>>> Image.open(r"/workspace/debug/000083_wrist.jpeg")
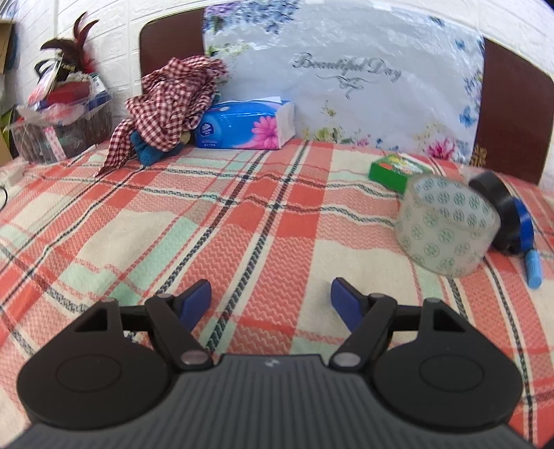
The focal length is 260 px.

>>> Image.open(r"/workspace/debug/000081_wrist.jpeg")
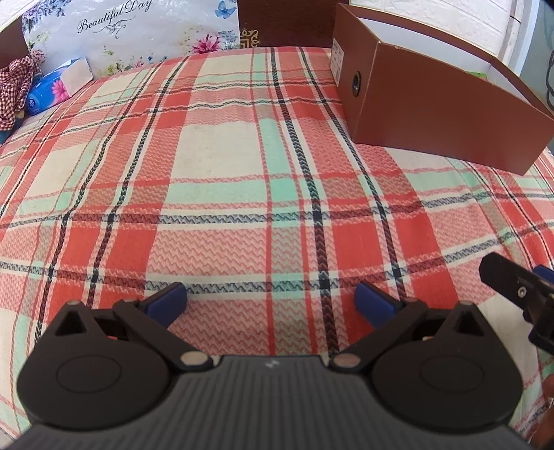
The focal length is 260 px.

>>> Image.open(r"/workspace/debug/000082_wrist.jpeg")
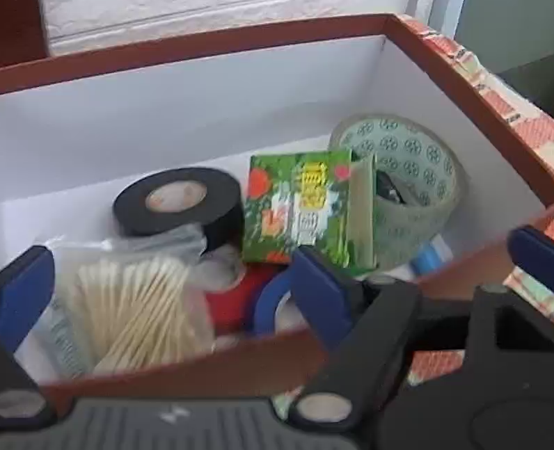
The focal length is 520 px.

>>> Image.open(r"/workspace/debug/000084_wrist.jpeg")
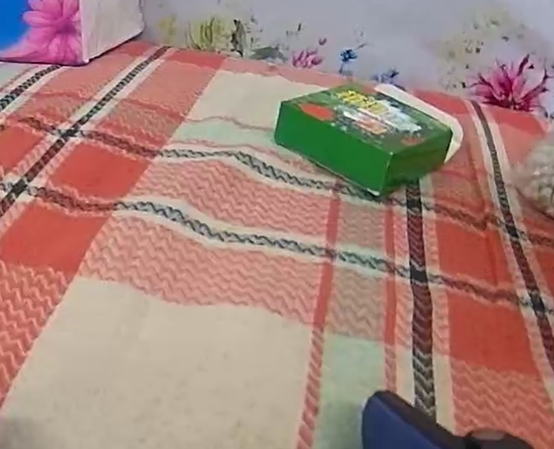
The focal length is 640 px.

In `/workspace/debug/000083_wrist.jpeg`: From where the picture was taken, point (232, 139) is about 35.3cm away.
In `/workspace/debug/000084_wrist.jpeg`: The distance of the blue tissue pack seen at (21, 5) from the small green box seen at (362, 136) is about 20.9cm.
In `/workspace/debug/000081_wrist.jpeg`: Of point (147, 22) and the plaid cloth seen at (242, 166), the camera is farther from point (147, 22).
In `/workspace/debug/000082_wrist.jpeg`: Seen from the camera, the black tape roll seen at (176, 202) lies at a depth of 29.7cm.
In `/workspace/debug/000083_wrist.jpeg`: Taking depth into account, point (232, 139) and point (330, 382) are 34.6cm apart.
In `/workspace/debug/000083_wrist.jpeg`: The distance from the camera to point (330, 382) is 5.2cm.
